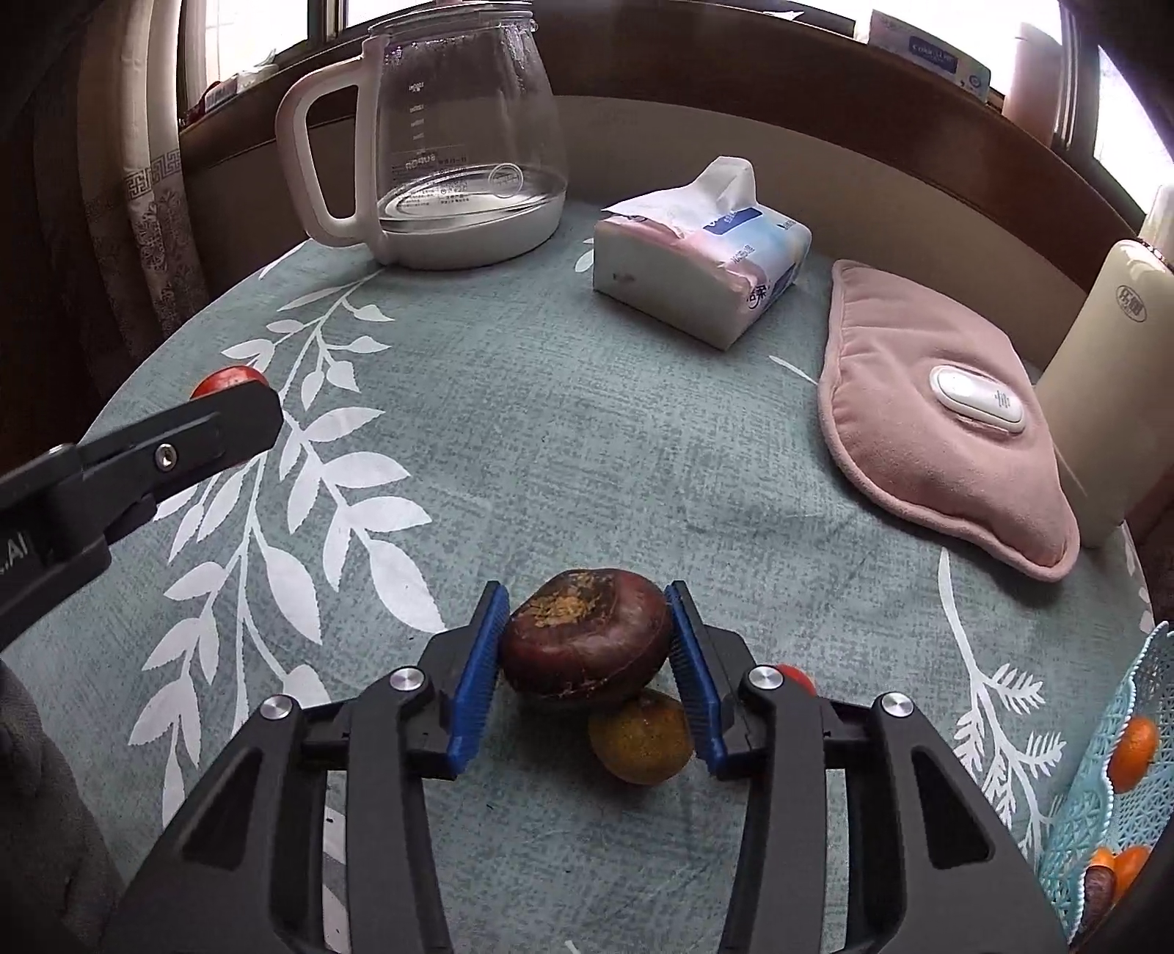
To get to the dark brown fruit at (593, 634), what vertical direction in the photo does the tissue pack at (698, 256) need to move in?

down

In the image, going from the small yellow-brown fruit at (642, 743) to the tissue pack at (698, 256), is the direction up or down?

up

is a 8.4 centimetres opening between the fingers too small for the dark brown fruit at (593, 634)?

no

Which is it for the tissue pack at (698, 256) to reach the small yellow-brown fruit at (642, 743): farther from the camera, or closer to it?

closer

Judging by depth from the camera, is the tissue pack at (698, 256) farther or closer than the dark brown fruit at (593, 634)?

farther

